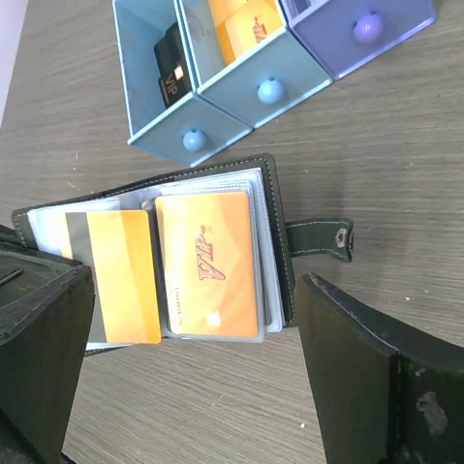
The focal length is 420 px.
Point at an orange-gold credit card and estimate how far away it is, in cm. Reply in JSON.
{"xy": [206, 241], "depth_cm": 22.7}
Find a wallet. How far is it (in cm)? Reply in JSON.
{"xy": [224, 194], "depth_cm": 22.0}
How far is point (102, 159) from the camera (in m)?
0.488
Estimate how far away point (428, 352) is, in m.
0.077
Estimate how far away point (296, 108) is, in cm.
33.2
